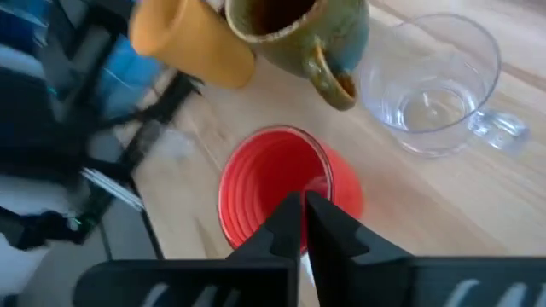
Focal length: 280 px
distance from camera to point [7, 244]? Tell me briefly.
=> Depth: 63.4 centimetres.
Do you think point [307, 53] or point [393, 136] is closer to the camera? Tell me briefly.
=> That would be point [307, 53].
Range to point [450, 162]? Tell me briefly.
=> 21.6 centimetres, roughly.
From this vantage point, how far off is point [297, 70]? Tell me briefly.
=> I'd estimate 22.6 centimetres.
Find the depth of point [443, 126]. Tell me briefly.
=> Depth: 22.5 centimetres.
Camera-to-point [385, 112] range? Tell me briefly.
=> It's 25.0 centimetres away.
